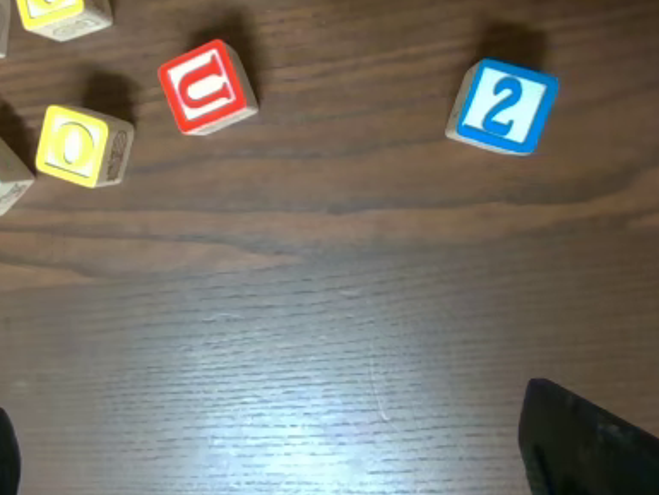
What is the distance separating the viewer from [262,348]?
271 mm

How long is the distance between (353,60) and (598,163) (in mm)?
112

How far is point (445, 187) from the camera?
0.25 meters

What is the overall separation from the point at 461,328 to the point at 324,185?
3.54 inches

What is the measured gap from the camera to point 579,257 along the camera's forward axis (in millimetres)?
257

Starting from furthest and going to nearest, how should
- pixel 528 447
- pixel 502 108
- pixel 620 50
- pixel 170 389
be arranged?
pixel 170 389
pixel 620 50
pixel 502 108
pixel 528 447

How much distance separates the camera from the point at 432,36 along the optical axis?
243 millimetres

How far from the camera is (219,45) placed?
0.22 m

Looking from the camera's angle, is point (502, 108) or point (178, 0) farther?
point (178, 0)

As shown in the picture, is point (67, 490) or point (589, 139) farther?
point (67, 490)

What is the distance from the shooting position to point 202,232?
26.2cm

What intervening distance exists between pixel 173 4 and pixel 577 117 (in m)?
0.18

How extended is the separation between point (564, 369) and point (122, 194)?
0.22 meters

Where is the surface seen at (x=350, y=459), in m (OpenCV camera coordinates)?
(0.009, 0.105, 0.279)

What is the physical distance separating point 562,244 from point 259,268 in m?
0.13

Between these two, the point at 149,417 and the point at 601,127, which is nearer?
the point at 601,127

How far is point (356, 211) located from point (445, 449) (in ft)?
0.40

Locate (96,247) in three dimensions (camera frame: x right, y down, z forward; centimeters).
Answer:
(-11.7, 0.0, 26.6)

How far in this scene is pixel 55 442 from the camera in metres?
0.29

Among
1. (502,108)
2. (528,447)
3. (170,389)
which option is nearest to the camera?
(528,447)

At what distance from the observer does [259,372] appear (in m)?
0.27

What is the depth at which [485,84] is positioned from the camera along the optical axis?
0.710 feet

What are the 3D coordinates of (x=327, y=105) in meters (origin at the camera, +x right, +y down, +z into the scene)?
(-0.001, -0.063, 0.249)
